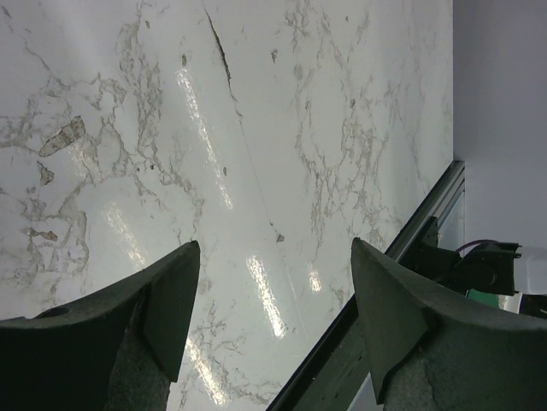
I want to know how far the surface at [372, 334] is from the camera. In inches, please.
4.6 in from the camera.
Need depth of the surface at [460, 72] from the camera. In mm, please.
It's about 642 mm away.
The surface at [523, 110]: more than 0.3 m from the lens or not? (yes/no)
Yes
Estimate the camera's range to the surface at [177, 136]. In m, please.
I'd estimate 0.215 m.
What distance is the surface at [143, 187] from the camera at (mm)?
I'd estimate 202 mm.
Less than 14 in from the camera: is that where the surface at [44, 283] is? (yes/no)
Yes
